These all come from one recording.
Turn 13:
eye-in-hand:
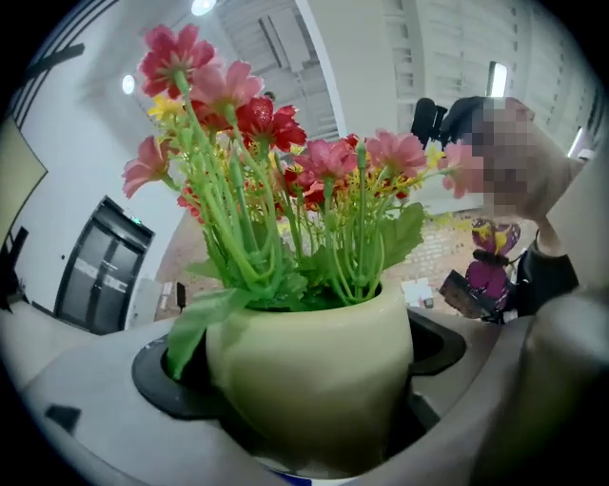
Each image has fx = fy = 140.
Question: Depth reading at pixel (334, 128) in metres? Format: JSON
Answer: {"answer_m": 3.32}

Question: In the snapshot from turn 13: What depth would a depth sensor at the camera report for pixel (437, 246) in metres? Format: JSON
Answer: {"answer_m": 1.33}

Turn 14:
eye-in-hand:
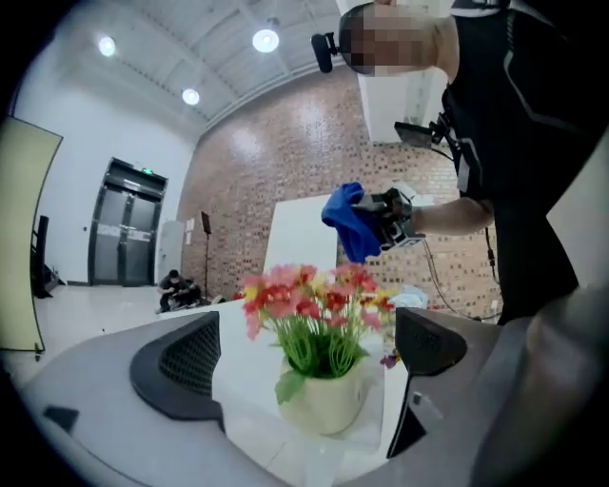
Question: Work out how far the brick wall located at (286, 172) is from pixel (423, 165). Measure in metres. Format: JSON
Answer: {"answer_m": 1.89}

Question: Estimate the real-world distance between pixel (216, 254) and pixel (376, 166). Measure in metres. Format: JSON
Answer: {"answer_m": 2.97}

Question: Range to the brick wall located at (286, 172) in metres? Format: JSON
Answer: {"answer_m": 2.07}

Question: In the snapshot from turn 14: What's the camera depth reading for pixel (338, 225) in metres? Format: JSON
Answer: {"answer_m": 0.27}

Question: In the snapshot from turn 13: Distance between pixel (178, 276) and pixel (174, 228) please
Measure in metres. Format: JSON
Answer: {"answer_m": 2.28}

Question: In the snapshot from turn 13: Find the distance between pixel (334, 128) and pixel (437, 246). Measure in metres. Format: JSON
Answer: {"answer_m": 3.85}

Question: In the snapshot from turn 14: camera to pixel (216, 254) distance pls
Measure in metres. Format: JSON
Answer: {"answer_m": 2.45}

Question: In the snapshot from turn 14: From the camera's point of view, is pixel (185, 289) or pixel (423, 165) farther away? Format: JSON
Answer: {"answer": "pixel (185, 289)"}

